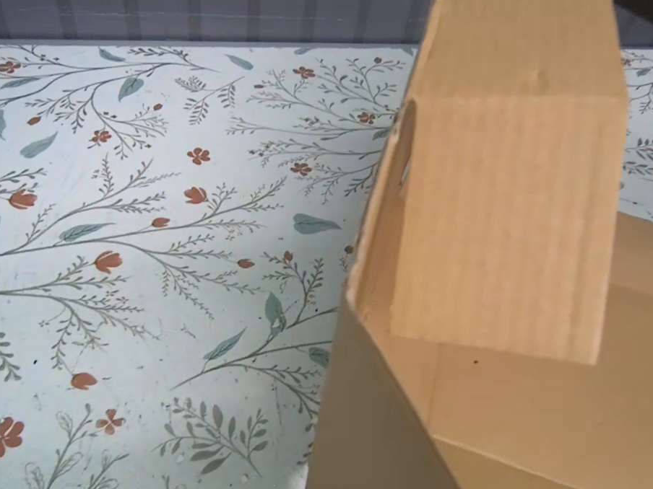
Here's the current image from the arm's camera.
Less than 40 centimeters between the lens and pixel (500, 21)?
[1] No
[2] Yes
[2]
Length of the straight line joining pixel (474, 181) and pixel (530, 446)?
[1] 15.8 centimeters
[2] 30.6 centimeters
[3] 8.1 centimeters
[1]
What is the distance between the camera and pixel (25, 337)?
[1] 24.2 centimeters
[2] 12.5 centimeters
[3] 47.1 centimeters
[1]
Estimate the distance that separates pixel (534, 146) and pixel (605, 10).
[1] 3.2 centimeters
[2] 8.2 centimeters
[3] 2.0 centimeters
[4] 5.1 centimeters
[4]
